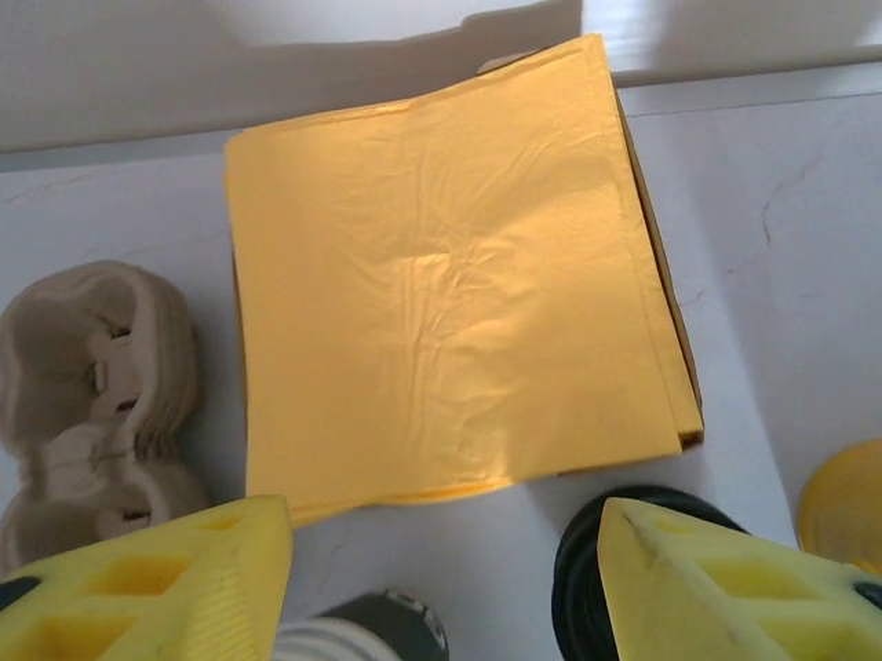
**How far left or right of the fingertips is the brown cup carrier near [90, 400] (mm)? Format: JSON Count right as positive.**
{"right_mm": -212}

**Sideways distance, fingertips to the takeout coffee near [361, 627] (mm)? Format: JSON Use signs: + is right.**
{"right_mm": -31}

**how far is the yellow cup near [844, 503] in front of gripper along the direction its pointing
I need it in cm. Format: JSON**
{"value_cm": 10.6}

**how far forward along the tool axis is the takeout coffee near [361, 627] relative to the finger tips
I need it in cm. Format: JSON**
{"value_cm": 6.2}

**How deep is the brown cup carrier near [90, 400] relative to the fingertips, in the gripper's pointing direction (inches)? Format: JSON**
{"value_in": 7.8}

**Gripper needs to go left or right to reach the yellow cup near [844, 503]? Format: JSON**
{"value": "right"}

